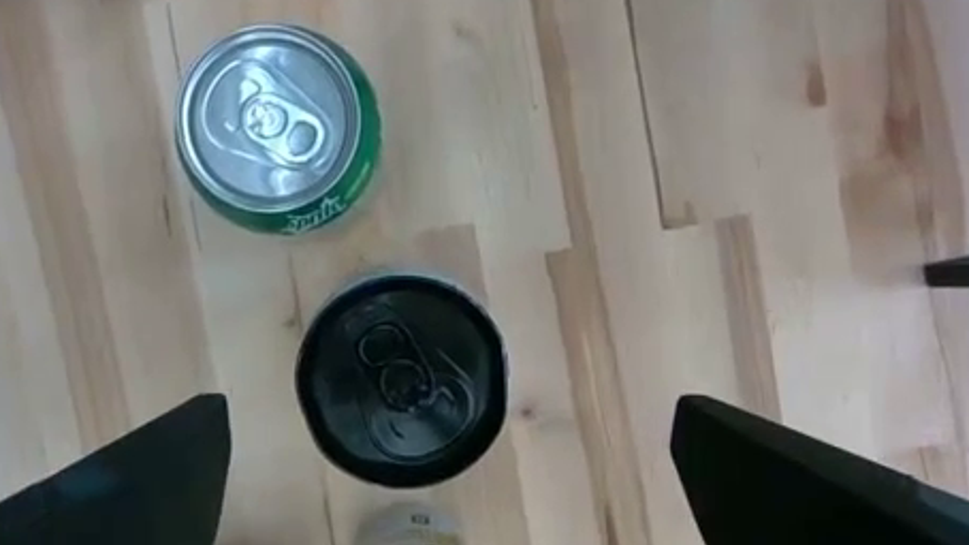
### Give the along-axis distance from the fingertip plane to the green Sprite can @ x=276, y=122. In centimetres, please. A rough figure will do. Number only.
11

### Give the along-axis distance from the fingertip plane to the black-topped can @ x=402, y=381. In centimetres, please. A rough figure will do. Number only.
6

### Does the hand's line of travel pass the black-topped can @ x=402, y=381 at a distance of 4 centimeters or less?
Yes

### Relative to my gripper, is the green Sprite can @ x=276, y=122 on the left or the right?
left

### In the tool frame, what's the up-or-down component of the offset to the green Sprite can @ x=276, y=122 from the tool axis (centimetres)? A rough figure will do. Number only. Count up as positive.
+4

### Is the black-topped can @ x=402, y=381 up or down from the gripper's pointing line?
down

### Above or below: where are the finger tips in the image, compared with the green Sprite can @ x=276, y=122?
Below

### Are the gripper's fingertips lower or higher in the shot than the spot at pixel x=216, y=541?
Higher

